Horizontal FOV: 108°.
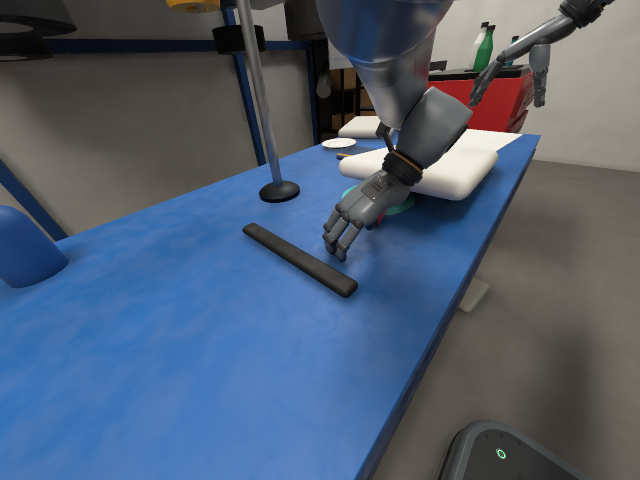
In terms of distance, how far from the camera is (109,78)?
1917 millimetres

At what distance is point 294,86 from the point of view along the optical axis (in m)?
3.228

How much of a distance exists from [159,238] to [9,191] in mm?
2240

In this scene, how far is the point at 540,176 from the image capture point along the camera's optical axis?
2.400 metres

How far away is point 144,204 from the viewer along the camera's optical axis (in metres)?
2.406

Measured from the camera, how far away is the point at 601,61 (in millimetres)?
2146

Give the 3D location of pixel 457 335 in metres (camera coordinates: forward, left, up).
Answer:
(1.101, -0.655, -0.455)

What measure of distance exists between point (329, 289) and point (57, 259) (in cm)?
55.1

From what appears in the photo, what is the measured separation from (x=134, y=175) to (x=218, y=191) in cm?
218.4

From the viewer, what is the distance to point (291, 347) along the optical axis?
0.985ft

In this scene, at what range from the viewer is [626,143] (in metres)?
2.274

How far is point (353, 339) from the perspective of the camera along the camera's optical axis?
0.302 meters

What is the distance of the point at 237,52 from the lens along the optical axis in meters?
2.108

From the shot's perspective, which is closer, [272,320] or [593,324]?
[272,320]

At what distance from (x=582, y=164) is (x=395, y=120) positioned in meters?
3.627

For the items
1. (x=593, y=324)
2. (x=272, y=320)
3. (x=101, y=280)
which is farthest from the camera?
(x=593, y=324)

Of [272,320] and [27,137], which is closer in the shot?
[272,320]

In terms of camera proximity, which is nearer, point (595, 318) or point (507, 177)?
point (507, 177)

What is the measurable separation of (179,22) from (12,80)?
4.353ft

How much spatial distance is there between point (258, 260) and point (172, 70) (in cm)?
272.6

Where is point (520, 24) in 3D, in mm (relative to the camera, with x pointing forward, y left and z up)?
(2355, -2041, 2194)

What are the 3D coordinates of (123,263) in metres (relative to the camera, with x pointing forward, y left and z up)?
(0.472, 0.401, -0.048)

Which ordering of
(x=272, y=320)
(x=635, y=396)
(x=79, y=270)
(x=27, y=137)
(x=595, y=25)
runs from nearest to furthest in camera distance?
1. (x=272, y=320)
2. (x=79, y=270)
3. (x=635, y=396)
4. (x=27, y=137)
5. (x=595, y=25)
